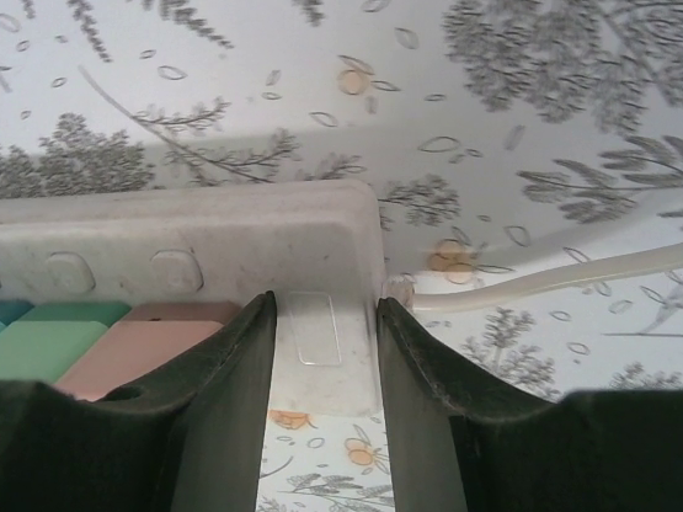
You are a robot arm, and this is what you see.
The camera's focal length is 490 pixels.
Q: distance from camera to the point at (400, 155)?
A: ~15.0 centimeters.
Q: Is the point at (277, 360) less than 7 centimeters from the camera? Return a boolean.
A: False
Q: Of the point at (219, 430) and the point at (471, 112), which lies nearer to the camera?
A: The point at (219, 430).
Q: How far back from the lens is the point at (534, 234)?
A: ~15.3 centimeters.
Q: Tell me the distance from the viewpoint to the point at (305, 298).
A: ~14.7 centimeters.
